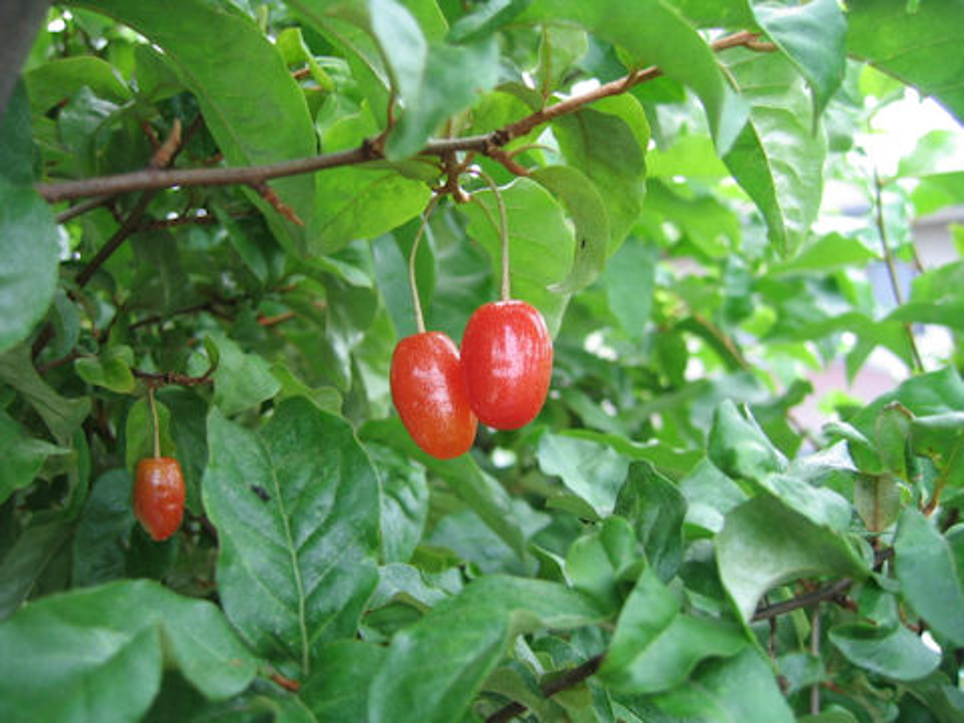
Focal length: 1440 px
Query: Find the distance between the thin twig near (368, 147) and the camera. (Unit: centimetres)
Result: 18.6
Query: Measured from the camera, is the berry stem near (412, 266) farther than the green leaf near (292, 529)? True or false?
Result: True
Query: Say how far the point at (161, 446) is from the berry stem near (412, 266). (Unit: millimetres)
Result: 52
